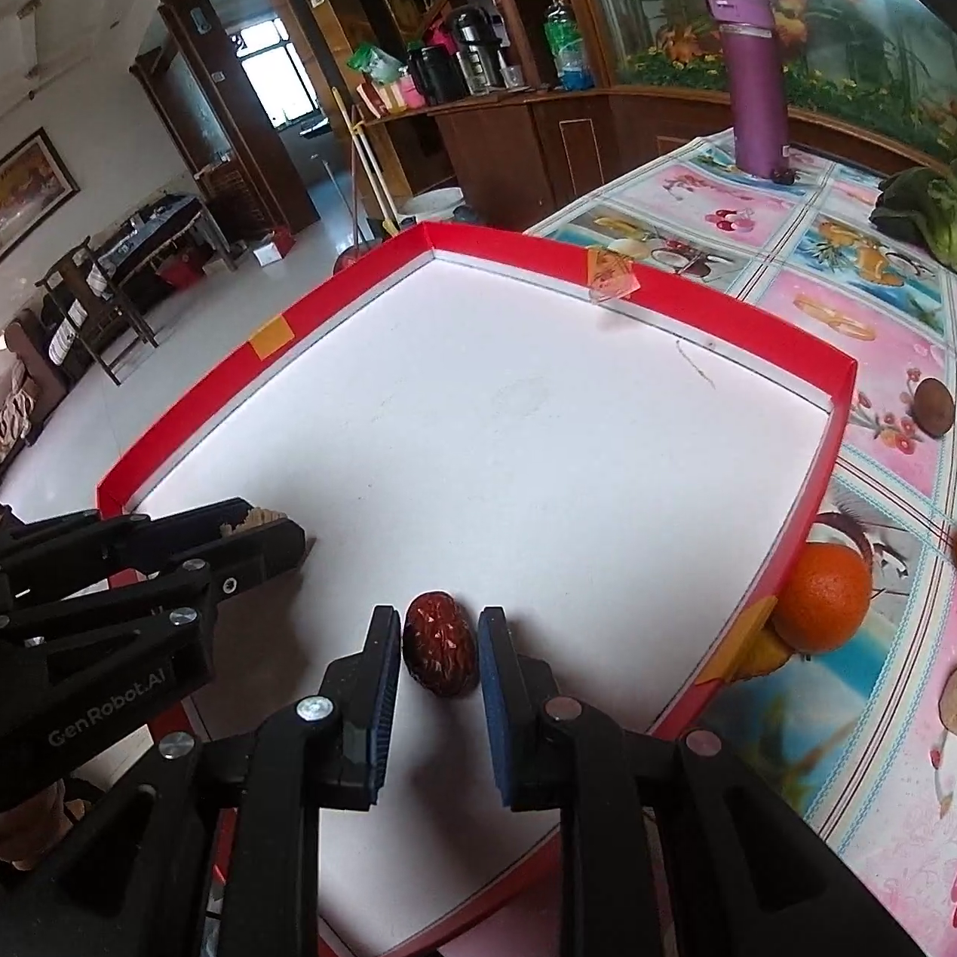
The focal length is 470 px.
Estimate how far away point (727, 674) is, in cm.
8.5
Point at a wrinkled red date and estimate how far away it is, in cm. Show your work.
Location: (437, 637)
Edges: (424, 593), (450, 696)
Span in pixels = √((450 - 424)² + (696 - 593)²) = 106 px
Physical span ≈ 2.9 cm
Depth = focal length · physical span / span in pixels = 470 · 2.9 / 106 = 12.9 cm
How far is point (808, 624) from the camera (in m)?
0.088
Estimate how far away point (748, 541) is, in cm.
12.4
